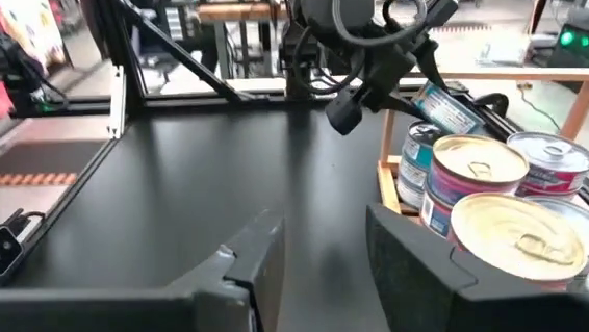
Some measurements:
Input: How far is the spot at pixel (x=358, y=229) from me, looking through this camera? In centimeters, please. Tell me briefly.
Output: It's 45.7 cm away.
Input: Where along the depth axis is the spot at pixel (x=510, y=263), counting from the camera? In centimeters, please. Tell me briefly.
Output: Maybe 23.8 cm.
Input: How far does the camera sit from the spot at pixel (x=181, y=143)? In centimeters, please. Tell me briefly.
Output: Depth: 71.5 cm.
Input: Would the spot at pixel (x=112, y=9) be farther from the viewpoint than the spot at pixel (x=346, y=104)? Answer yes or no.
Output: Yes.
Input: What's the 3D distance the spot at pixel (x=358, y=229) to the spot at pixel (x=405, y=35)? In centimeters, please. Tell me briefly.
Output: Close to 25.0 cm.
